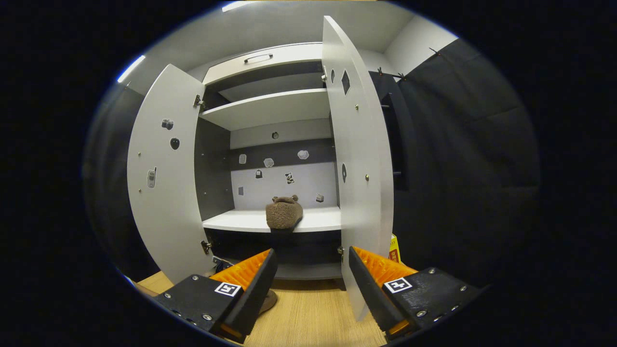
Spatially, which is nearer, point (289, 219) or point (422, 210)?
point (289, 219)

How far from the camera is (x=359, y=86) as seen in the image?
14.7 centimetres

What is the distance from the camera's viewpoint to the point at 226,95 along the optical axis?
0.56 m

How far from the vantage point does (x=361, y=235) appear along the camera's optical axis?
202mm

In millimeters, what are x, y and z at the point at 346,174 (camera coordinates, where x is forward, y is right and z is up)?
(280, 70, 7)

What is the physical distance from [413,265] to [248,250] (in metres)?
0.98

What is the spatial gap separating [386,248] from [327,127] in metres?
0.68

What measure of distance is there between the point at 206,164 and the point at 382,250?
25.03 inches

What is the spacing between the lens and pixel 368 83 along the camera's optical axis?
13.7 centimetres

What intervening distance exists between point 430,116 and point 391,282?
1.00 metres

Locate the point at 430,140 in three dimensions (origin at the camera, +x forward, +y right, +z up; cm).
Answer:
(65.9, 69.3, 23.7)

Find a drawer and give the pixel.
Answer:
(258, 58)

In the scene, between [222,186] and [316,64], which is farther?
[222,186]

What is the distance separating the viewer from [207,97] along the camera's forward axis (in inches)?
17.86

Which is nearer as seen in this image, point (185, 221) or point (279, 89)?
point (185, 221)

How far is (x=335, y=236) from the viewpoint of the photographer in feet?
2.19

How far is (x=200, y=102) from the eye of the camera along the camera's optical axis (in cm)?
41.1

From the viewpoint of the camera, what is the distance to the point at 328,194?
2.344ft
